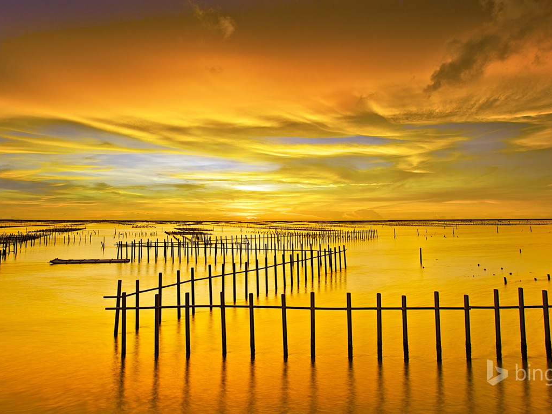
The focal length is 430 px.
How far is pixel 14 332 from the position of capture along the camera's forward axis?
15.8 metres

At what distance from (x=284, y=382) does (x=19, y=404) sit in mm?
6100

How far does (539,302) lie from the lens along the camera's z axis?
18675mm

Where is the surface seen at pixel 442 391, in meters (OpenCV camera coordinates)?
(3.86, 4.29, 9.88)

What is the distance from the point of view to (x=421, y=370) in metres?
11.1

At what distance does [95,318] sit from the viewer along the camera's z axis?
1789 cm

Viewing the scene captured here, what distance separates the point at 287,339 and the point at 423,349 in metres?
4.14

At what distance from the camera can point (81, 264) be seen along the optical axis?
3646 centimetres

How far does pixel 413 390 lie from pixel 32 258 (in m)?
41.7

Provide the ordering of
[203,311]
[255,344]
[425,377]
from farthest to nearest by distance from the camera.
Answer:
[203,311], [255,344], [425,377]

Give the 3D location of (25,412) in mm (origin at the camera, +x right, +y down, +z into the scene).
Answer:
(-5445, 4469, 9329)

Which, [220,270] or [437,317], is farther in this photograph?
[220,270]

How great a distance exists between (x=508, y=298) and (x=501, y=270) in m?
10.9

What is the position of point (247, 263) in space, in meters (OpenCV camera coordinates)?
(-1.47, 2.89, 21.84)

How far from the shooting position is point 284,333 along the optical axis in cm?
1207

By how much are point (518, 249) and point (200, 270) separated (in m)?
35.6

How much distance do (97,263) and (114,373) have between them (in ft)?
91.7

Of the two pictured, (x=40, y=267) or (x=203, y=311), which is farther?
(x=40, y=267)

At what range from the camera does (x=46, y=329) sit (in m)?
16.2

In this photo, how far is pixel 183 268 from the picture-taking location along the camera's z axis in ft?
110

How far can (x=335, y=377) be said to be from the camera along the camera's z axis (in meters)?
10.9

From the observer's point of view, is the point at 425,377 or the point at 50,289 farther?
the point at 50,289

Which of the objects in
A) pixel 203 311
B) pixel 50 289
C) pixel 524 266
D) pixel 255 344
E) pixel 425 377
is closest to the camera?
pixel 425 377
